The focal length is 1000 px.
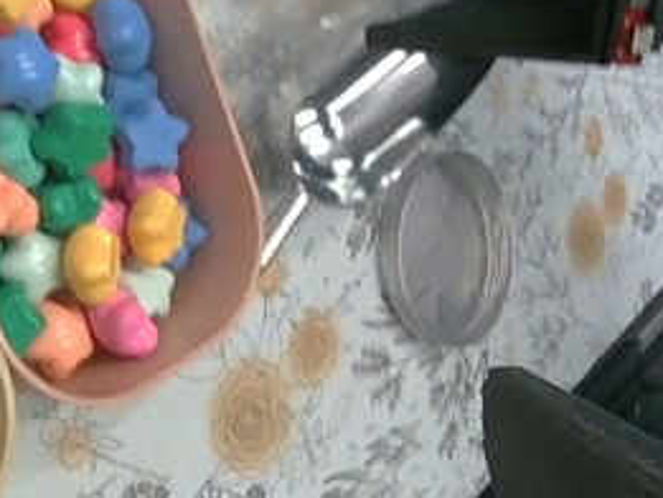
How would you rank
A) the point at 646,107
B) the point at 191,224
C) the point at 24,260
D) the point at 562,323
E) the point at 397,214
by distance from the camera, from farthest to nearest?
the point at 646,107 > the point at 562,323 > the point at 397,214 > the point at 191,224 > the point at 24,260

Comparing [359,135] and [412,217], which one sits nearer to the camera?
[359,135]

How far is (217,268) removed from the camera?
31.7 centimetres

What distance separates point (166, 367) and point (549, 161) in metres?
0.304

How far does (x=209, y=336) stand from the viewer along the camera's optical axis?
29.6 centimetres

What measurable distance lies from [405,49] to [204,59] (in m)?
0.098

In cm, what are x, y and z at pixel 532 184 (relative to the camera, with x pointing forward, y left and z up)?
(51.7, -9.9, 3.2)

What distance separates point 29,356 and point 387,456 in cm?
18.8

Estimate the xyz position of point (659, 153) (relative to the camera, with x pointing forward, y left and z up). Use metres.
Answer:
(0.626, -0.193, 0.057)

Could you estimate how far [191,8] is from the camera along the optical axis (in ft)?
0.963

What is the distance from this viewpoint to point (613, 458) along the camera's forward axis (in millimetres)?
108

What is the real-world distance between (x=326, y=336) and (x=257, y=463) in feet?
0.196

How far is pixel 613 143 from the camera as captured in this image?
22.98 inches

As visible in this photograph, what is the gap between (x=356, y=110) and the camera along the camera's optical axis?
0.365 m

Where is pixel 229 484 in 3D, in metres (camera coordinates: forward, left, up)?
(0.357, 0.037, -0.085)

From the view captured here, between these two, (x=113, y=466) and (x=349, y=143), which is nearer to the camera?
(x=113, y=466)

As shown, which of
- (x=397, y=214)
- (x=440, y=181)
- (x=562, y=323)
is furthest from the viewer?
(x=562, y=323)

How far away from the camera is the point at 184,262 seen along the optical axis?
1.047 feet

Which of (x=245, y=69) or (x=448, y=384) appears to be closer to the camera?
(x=245, y=69)

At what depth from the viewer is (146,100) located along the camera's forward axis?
11.77 inches

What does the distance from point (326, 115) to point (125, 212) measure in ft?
0.305

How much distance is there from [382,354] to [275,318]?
6.5cm

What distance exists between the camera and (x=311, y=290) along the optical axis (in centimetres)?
39.3
